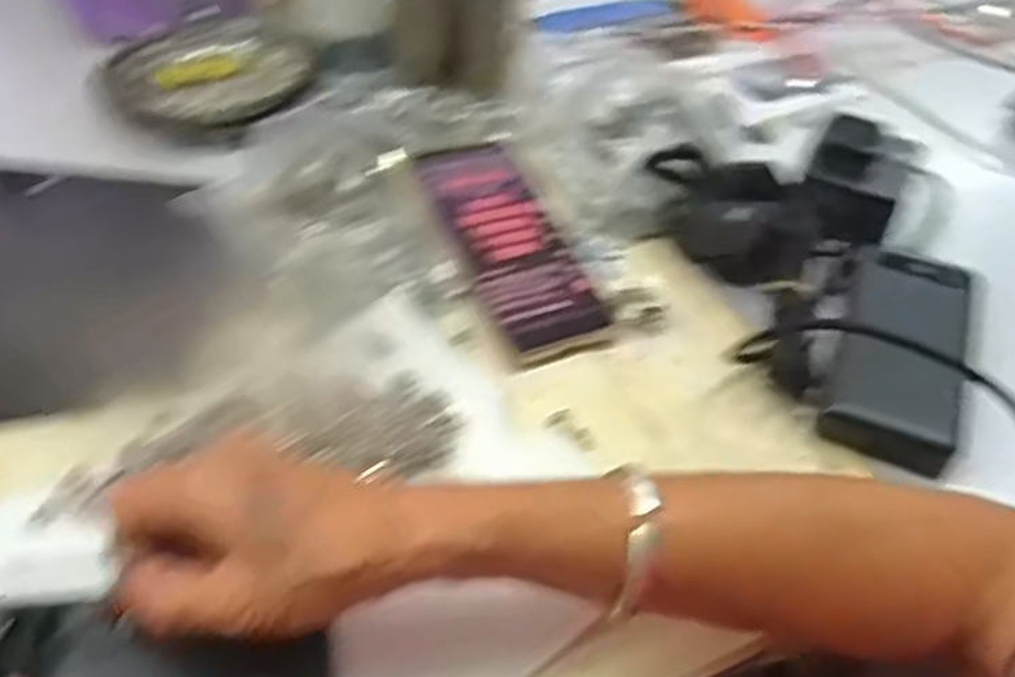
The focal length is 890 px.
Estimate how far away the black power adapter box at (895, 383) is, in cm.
50.8
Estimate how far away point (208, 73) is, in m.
0.64
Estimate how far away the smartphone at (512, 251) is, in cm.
54.0
